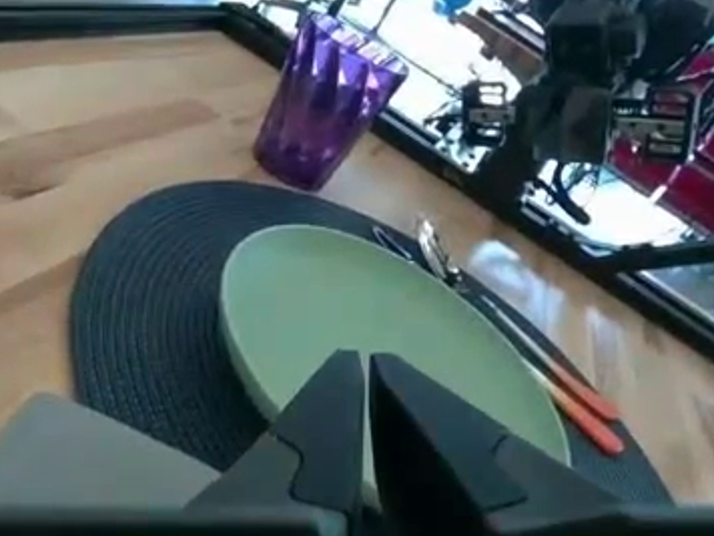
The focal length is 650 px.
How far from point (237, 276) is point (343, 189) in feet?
0.77

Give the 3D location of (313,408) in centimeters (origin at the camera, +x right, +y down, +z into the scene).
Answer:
(-0.5, 1.7, 8.0)

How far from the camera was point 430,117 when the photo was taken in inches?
28.96

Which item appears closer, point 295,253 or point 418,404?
point 418,404

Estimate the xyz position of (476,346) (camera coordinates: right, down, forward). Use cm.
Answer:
(7.2, 4.8, 40.5)

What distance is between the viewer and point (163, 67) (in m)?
0.57

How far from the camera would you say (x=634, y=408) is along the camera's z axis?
0.52 m

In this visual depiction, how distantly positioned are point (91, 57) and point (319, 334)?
1.046ft

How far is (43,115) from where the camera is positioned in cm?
39.9

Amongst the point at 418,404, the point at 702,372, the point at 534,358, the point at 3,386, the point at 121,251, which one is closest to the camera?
the point at 418,404

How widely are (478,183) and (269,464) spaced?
2.228ft

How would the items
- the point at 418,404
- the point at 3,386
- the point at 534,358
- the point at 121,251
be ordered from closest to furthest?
the point at 418,404 → the point at 3,386 → the point at 121,251 → the point at 534,358

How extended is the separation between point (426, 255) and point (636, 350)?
25.4 centimetres

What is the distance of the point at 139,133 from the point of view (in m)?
0.45

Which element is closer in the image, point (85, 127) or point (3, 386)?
point (3, 386)

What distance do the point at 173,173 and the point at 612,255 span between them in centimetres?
50.1

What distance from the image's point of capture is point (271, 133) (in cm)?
50.3

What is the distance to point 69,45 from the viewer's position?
50.3cm

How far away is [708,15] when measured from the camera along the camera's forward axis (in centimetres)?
54.4

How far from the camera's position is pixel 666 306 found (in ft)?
2.38

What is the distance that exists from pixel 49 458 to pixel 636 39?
0.53 meters

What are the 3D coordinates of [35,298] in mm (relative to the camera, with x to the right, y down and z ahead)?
(-143, 13, 279)

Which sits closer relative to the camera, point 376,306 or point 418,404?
point 418,404
